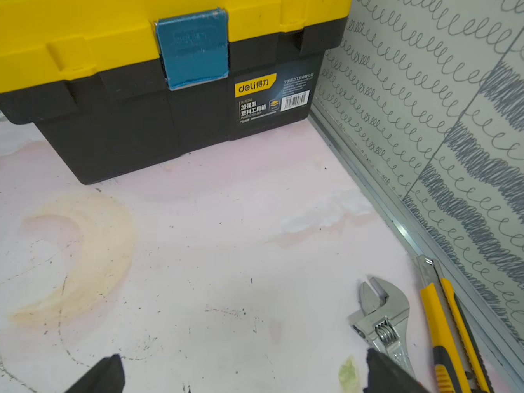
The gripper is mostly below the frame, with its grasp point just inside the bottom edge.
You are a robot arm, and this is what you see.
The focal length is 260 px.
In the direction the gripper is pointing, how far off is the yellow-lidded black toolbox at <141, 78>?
That'd be 0.211 metres.

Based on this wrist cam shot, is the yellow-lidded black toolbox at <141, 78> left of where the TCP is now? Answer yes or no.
yes

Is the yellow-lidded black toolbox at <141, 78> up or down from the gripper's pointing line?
The gripper should go up.

